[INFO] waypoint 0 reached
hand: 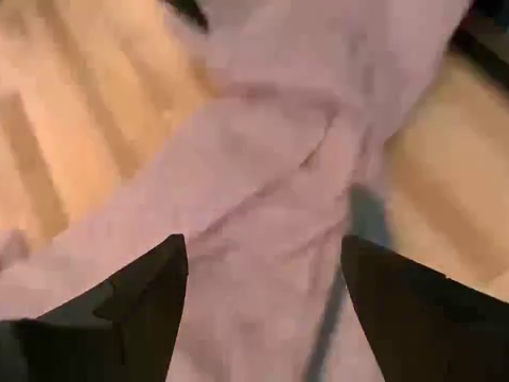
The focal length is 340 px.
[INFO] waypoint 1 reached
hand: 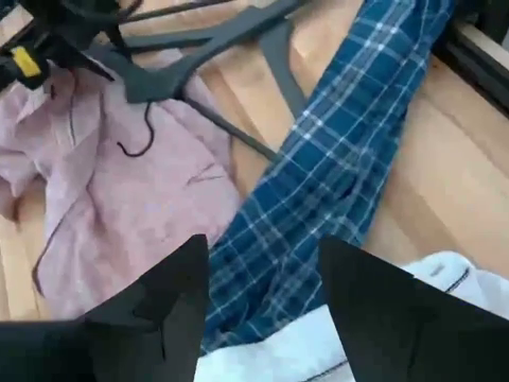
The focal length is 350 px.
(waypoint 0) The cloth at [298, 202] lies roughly 16cm from the fingertips.
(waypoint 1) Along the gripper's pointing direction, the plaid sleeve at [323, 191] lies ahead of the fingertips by 19cm.
